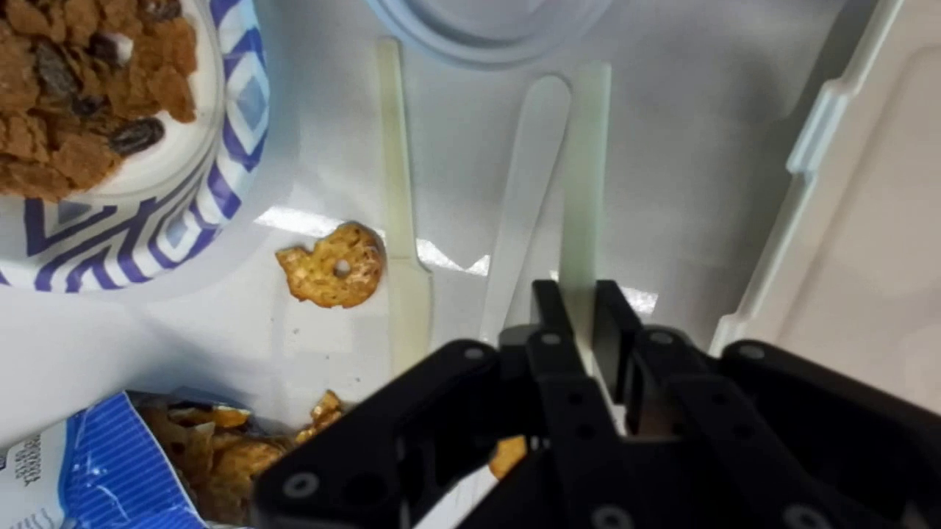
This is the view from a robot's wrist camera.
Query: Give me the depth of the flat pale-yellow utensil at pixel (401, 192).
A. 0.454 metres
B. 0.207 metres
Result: B
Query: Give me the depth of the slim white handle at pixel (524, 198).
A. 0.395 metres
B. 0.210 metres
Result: B
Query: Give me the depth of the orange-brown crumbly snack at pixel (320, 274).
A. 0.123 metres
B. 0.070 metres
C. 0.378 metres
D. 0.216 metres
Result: D
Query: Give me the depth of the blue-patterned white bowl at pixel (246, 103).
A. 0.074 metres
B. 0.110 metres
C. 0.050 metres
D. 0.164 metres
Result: D
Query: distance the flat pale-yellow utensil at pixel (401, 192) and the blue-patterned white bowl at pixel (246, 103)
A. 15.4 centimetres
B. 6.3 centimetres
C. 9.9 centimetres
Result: B
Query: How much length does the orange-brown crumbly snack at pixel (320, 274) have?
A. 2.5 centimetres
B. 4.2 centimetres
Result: B
